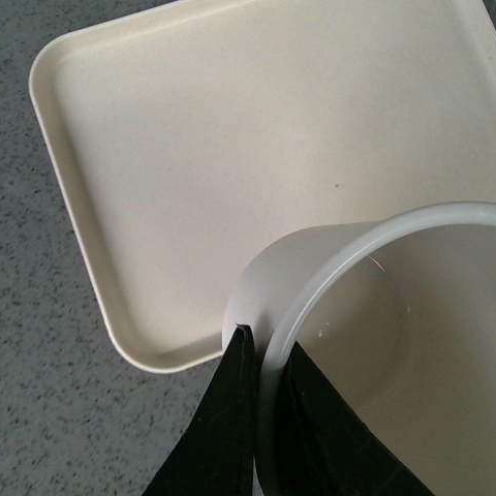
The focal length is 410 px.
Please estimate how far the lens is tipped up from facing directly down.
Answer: 11°.
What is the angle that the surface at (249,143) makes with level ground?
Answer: 1°.
